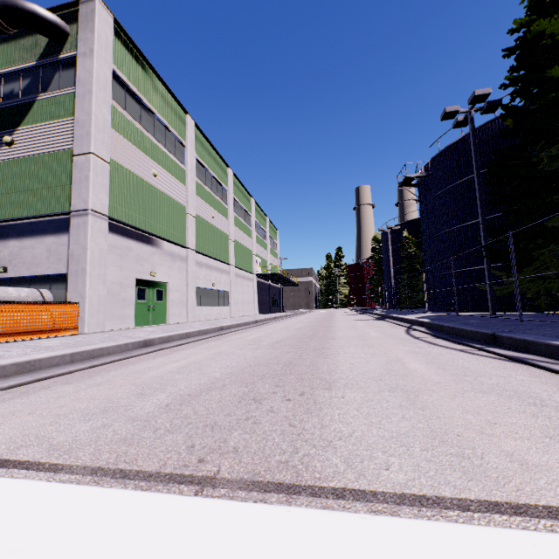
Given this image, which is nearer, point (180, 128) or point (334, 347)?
point (334, 347)

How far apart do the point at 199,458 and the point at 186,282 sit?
18.5m

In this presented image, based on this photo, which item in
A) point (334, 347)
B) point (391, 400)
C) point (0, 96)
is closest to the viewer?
point (391, 400)

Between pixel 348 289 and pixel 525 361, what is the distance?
2830 inches

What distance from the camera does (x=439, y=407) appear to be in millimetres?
2371

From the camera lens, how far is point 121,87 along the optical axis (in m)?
14.3

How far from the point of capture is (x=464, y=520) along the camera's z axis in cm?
114

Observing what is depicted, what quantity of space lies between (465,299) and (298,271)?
184 ft

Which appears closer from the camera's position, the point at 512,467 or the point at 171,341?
the point at 512,467

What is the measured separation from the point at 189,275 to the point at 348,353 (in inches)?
629

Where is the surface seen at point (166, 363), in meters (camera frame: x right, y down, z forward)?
(-1.95, 1.46, 4.83)

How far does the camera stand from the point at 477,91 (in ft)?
40.5

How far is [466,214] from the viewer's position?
1923cm

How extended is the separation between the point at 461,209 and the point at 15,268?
85.0 feet

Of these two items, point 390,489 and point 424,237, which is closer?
point 390,489

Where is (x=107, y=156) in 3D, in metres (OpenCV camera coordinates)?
(-7.78, -5.56, 12.67)

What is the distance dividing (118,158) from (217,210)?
11.9 meters

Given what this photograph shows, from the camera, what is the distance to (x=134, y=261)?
14.3 metres

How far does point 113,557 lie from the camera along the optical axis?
40.3 inches

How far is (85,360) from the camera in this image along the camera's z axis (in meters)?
5.00

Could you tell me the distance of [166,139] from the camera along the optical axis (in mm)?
17984

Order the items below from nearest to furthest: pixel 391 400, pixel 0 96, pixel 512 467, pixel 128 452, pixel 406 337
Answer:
pixel 512 467
pixel 128 452
pixel 391 400
pixel 406 337
pixel 0 96

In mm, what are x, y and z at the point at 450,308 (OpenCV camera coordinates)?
(12686, 2174, 20766)
